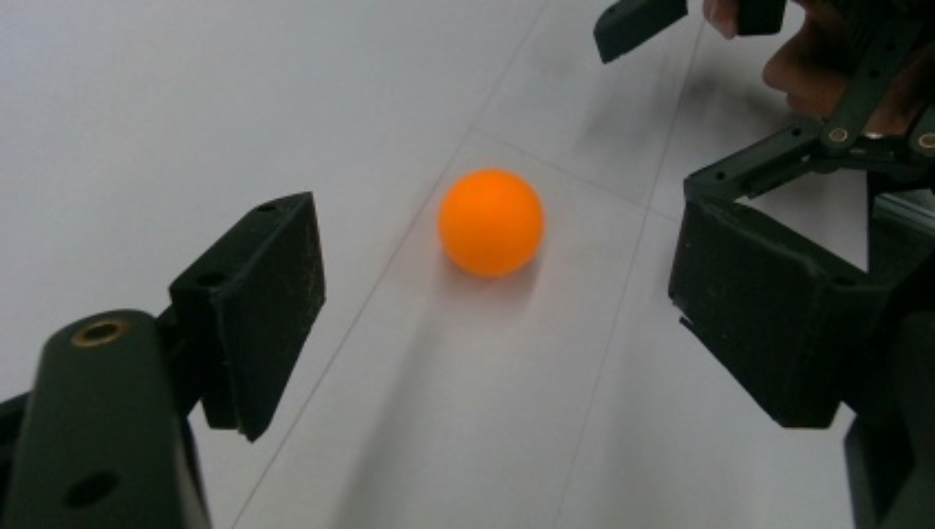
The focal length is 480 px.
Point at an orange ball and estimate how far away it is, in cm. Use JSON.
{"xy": [492, 217], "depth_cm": 16.4}
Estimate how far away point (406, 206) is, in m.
0.20
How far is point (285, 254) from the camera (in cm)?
8.9
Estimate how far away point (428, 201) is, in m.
0.21
